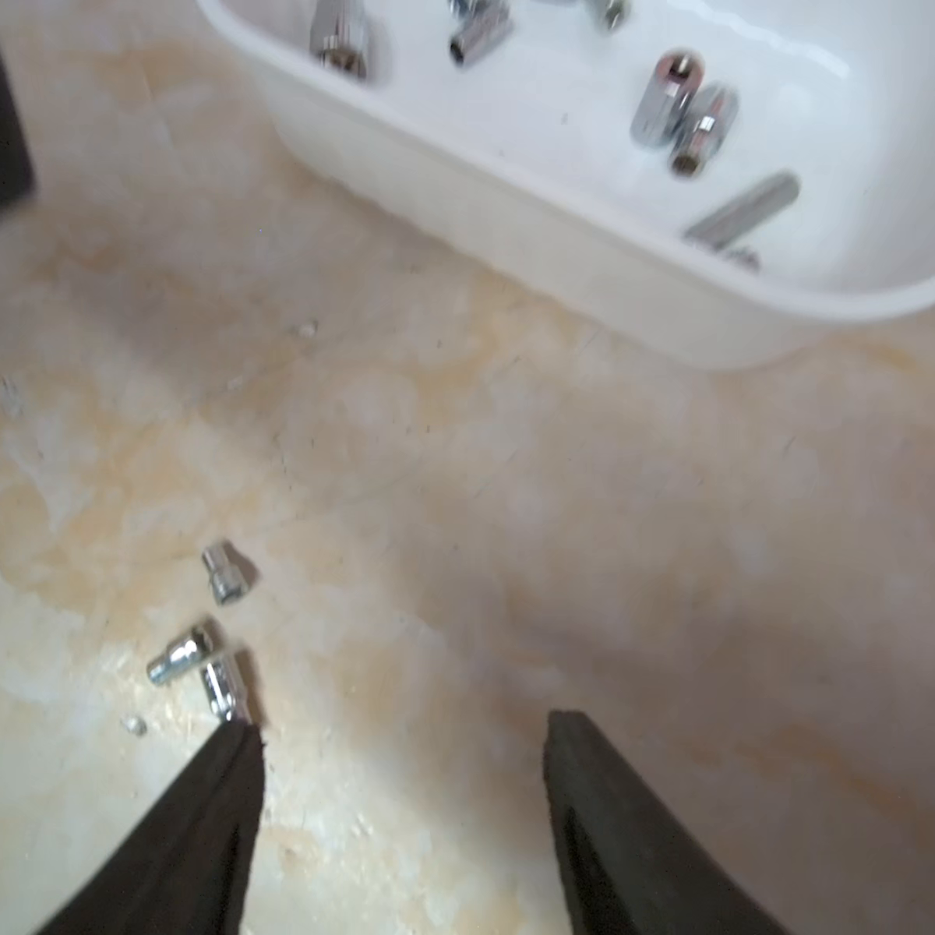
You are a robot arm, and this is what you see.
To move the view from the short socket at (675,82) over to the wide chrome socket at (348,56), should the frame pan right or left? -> Left
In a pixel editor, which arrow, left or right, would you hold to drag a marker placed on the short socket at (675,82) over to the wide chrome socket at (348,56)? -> Left
